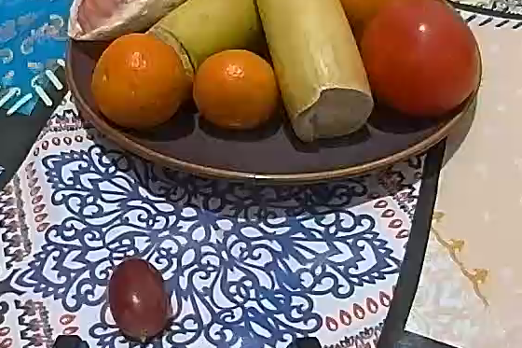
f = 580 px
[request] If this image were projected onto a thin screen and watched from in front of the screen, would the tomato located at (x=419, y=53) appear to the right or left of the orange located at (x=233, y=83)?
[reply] right
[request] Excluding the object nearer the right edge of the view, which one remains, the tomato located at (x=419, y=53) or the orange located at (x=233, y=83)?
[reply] the orange
